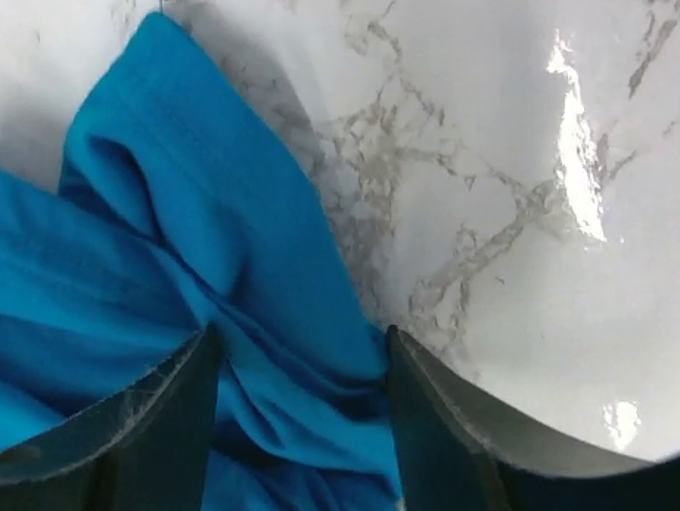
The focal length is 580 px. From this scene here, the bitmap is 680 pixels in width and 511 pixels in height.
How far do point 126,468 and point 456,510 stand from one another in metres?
0.046

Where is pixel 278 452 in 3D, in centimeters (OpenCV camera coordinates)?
(-1.6, 5.2, 14.9)

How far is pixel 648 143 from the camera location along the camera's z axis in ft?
0.400

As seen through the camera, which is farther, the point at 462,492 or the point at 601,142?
the point at 601,142

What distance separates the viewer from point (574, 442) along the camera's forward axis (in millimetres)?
81

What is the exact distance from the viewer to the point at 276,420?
14.4cm

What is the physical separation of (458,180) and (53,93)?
4.06 inches

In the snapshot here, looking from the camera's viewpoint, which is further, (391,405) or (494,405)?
(391,405)

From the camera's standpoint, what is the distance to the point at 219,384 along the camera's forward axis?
5.70 inches

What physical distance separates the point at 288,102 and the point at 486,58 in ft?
0.144

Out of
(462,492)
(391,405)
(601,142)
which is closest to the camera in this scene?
(462,492)

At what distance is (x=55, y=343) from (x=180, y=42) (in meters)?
0.082

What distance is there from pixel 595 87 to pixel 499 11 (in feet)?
0.082

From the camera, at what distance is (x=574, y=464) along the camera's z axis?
0.067 metres

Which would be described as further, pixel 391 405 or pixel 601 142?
pixel 391 405

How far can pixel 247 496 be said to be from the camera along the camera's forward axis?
14.8 centimetres

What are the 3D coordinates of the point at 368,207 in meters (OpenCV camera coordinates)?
(0.007, -0.011, 0.139)

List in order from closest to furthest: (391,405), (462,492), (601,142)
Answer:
(462,492) → (601,142) → (391,405)

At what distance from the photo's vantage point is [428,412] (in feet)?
0.328

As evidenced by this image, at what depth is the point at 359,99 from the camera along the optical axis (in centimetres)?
12.9

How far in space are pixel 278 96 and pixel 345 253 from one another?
4.1 cm

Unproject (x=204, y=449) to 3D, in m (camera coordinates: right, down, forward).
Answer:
(-0.029, 0.042, 0.123)

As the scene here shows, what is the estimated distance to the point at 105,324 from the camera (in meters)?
0.138
